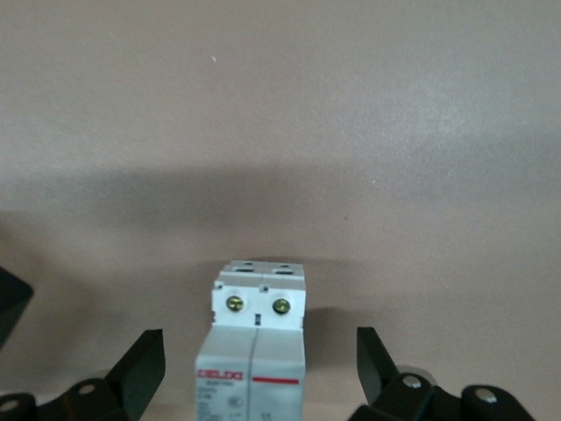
The separation between the fingertips and the white-grey circuit breaker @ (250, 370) measures five centimetres.
